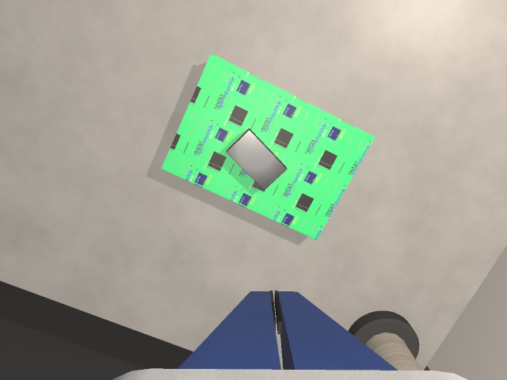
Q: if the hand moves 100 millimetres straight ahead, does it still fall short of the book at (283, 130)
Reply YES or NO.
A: YES
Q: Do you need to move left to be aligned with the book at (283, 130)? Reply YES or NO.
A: NO
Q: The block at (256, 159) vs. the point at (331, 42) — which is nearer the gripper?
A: the block at (256, 159)
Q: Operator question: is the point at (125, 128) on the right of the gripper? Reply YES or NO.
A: NO
